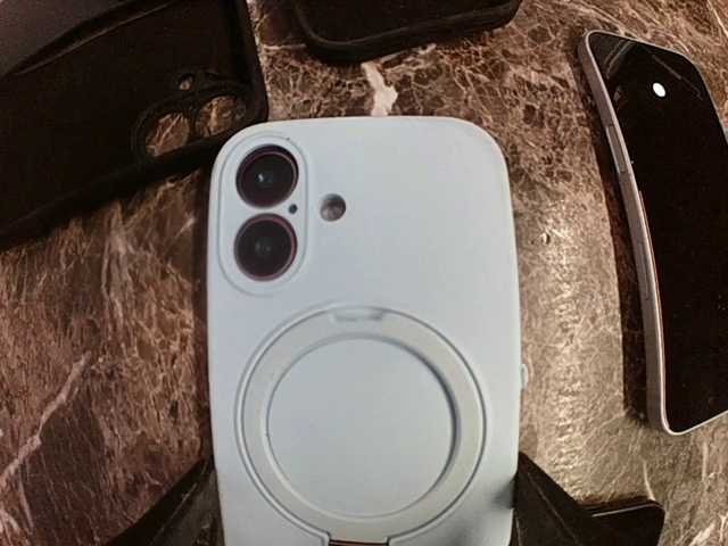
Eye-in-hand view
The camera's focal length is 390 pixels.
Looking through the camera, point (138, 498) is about 9.5 cm away.
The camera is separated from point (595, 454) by 9.8 cm.
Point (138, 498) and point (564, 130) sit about 18.1 cm from each other.
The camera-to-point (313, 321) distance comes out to 8.6 cm.
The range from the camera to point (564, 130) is 11.0 cm.
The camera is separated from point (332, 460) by 8.2 cm.
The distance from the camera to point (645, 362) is 10.1 cm.
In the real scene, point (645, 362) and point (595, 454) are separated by 3.4 cm, point to point.
